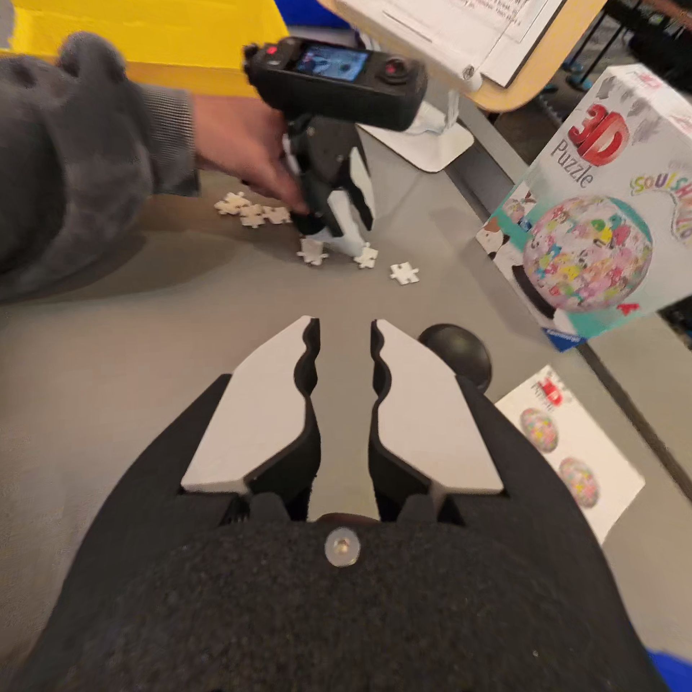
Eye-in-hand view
larger camera distance the spot at pixel 53,172 or the spot at pixel 230,575: The spot at pixel 53,172.
3D distance between the spot at pixel 230,575 and the spot at pixel 48,231: 31 cm.
Distance (the spot at pixel 622,363, the spot at pixel 53,172): 61 cm.
the spot at pixel 174,221 camera depth: 33 cm.
the spot at pixel 250,155 camera depth: 25 cm.
distance camera to the spot at pixel 622,363: 37 cm.
